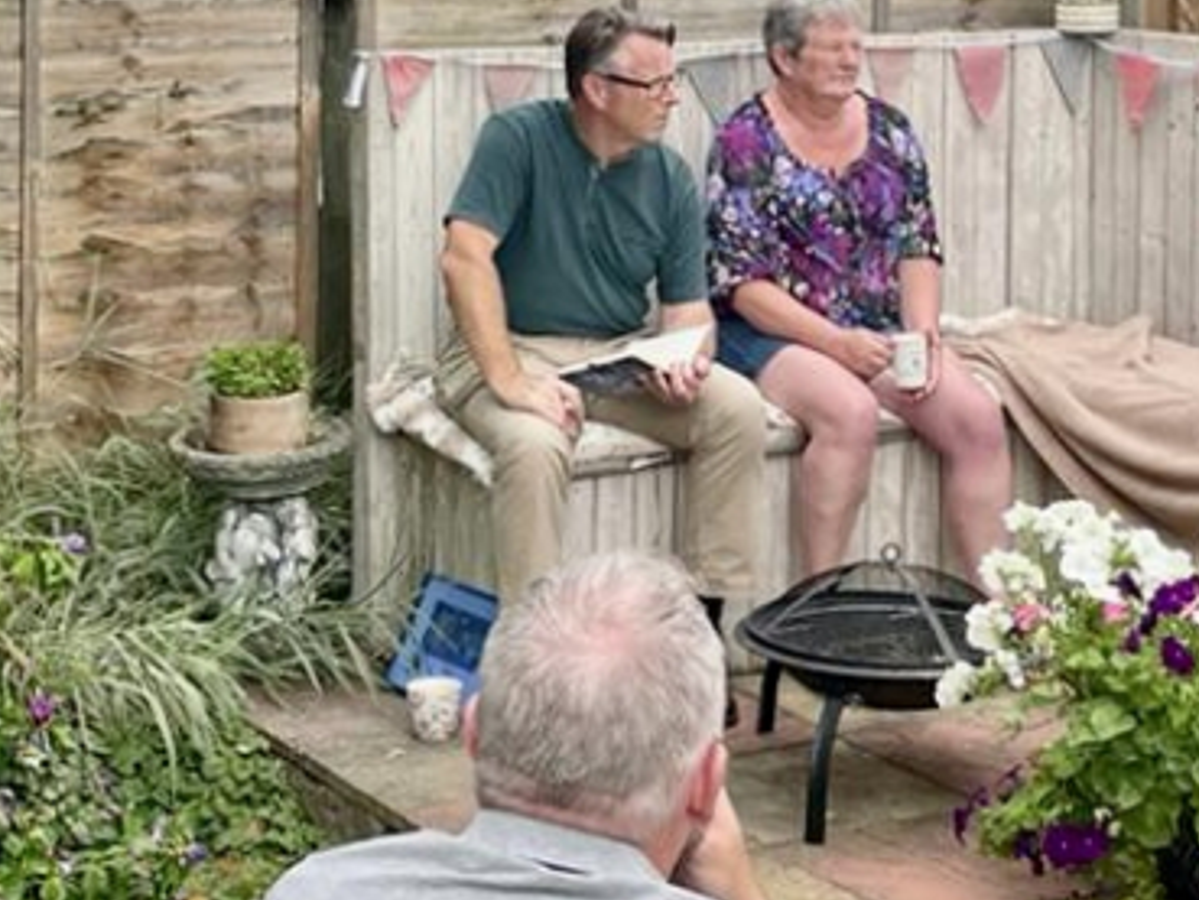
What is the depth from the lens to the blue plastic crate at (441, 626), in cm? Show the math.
Opposite edges: (437, 574), (397, 692)
Physical span across the view: about 24.8 cm
Span in pixels = sqrt((437 - 397)^2 + (692 - 574)^2) = 125 px
Focal length: about 3380 px
Distance = focal length * physical span / span in pixels = 3380 * 24.8 / 125 = 670.6 cm
